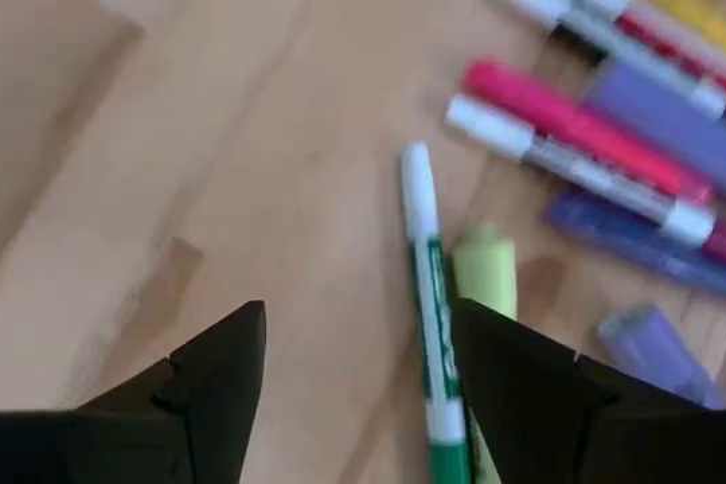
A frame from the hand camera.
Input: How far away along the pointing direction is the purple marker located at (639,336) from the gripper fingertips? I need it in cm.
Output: 1.2 cm
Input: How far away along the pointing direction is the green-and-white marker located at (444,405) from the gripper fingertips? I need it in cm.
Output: 0.6 cm
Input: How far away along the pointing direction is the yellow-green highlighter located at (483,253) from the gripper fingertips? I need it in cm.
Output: 2.4 cm
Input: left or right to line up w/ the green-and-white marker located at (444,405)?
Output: right
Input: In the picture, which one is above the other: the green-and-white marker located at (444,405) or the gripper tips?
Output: the gripper tips
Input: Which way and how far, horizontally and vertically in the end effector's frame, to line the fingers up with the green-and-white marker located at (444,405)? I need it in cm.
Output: 2.4 cm to the right, 3.3 cm down
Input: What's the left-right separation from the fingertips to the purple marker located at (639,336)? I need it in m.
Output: 0.080 m to the right
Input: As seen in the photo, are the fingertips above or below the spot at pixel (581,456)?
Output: above
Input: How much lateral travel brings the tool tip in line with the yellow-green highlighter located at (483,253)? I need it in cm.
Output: 3.7 cm to the right
